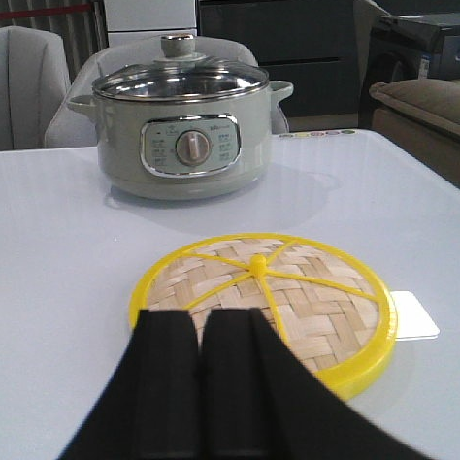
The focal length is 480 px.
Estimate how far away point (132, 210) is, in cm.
61.6
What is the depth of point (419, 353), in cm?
36.0
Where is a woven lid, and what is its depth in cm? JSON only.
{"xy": [324, 300], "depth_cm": 37.4}
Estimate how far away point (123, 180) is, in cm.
61.1
